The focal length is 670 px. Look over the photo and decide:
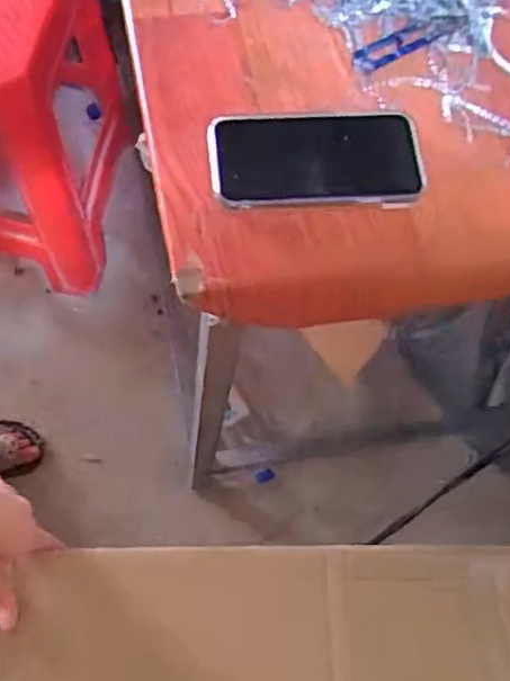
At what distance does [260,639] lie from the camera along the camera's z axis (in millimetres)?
464

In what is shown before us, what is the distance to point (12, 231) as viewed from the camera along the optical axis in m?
1.155

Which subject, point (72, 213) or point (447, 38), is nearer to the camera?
point (447, 38)

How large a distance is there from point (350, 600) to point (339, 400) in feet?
2.031

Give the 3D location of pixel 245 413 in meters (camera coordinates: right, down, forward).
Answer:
(-0.016, 0.126, 1.135)

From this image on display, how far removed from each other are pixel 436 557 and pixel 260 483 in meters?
0.690

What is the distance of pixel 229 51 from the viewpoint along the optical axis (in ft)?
1.786

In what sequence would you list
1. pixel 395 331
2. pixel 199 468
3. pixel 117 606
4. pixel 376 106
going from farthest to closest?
pixel 395 331, pixel 199 468, pixel 376 106, pixel 117 606

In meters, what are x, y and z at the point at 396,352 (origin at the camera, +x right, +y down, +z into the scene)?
(0.262, 0.026, 1.275)

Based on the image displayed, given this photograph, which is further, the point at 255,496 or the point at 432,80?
the point at 255,496

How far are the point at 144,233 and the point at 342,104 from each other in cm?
80.0

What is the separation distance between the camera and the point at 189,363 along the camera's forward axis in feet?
3.919

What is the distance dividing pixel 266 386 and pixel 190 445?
0.183 metres

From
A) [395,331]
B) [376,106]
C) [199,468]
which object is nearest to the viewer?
[376,106]

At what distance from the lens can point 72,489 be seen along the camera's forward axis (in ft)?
3.945

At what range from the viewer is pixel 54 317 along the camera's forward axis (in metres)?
1.247

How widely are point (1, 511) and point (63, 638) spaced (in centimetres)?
10.2

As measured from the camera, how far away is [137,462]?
119.5 centimetres

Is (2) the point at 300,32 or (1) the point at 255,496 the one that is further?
(1) the point at 255,496

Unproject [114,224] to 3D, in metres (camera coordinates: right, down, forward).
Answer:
(-0.267, -0.217, 1.276)

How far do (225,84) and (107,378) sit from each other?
794 millimetres

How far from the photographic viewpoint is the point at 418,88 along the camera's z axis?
548 mm

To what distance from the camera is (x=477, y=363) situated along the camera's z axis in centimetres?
122.2
